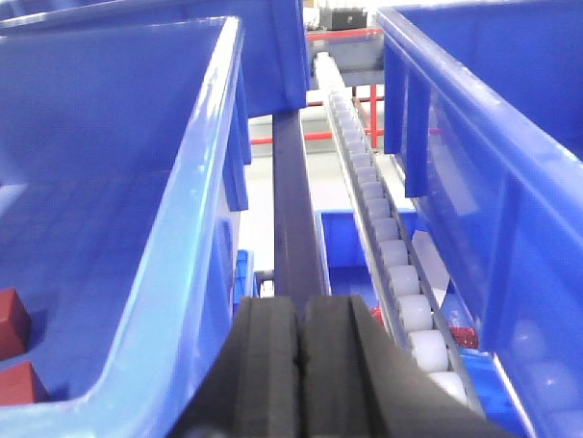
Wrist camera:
8 in — is the white roller track closer than that to the camera?
no
What distance separates the dark rail from the camera?
17.8 in
